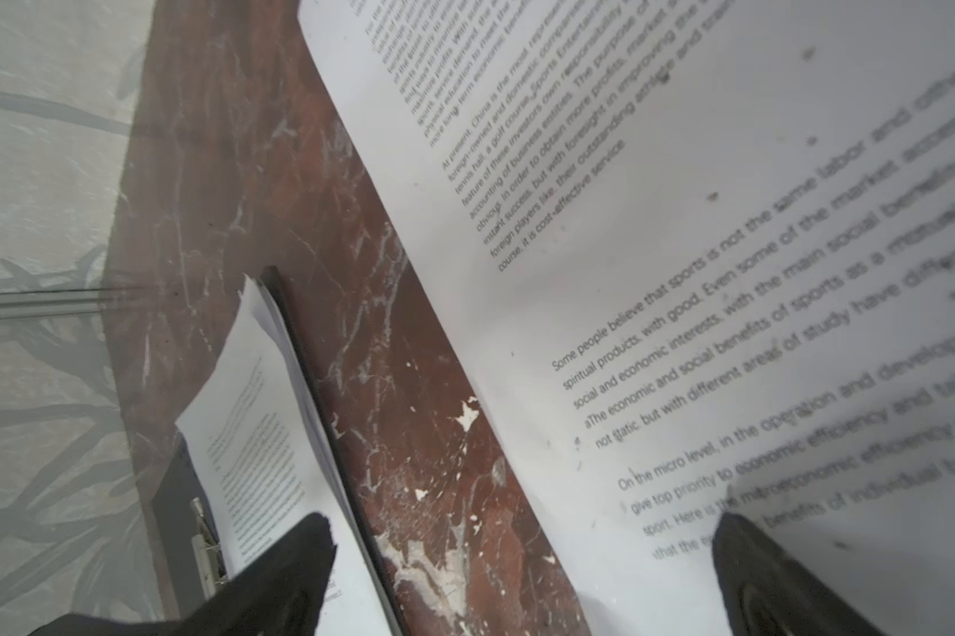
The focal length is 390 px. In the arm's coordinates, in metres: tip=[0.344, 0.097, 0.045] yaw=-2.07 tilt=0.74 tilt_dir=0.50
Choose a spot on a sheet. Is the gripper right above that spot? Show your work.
Sheet: pixel (730, 183)
Going straight down, the gripper lands at: (584, 470)
Gap right in the picture ≈ 0.038 m
Gap up in the picture ≈ 0.078 m
Picture right, in the arm's axes = (cos(yaw), sin(yaw)) = (cos(-2.07), sin(-2.07)) = (-0.479, -0.878)
Picture up, in the arm's axes = (-sin(yaw), cos(yaw)) = (0.878, -0.479)
Move = gap right · picture right + gap up · picture up = 0.038 · (-0.479, -0.878) + 0.078 · (0.878, -0.479) = (0.050, -0.071) m
Goal = tip + move = (0.344, 0.097) + (0.050, -0.071) = (0.394, 0.026) m
Distance to move = √(0.050² + (-0.071)²) = 0.087 m
Lined up (within 0.02 m)? 0.087 ≥ 0.02, so no
